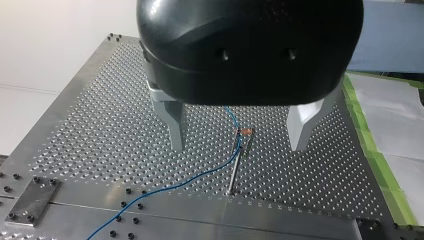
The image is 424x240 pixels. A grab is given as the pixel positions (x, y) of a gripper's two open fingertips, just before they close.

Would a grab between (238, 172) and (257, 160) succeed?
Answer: No

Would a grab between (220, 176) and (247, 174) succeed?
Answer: Yes

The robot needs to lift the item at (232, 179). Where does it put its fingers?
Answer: [[227, 171], [241, 175]]

